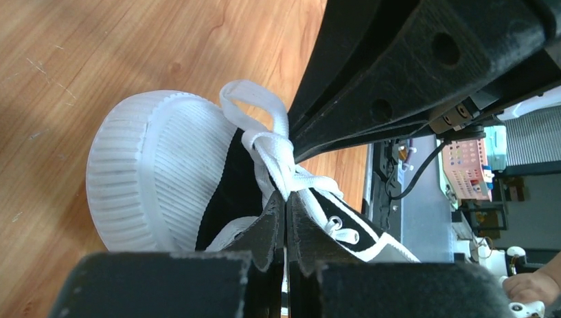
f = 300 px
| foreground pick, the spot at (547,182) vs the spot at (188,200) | spot at (188,200) |
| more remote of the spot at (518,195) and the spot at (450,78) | spot at (518,195) |
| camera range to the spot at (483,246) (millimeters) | 909 |
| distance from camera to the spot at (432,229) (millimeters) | 598 |
